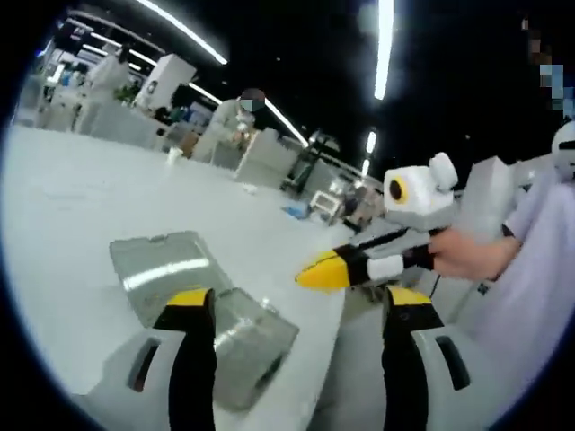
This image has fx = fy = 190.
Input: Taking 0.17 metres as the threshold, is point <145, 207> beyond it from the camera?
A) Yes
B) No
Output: A) Yes
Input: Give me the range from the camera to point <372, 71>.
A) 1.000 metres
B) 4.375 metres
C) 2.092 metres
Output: C) 2.092 metres
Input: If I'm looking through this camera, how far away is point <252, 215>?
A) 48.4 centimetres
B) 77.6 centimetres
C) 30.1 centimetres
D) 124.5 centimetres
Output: B) 77.6 centimetres
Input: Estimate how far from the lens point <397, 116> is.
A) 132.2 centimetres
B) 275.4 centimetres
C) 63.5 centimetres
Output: B) 275.4 centimetres
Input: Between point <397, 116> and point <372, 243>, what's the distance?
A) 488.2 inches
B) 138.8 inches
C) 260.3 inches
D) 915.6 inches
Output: B) 138.8 inches
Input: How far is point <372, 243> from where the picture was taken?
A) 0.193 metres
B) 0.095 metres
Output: A) 0.193 metres
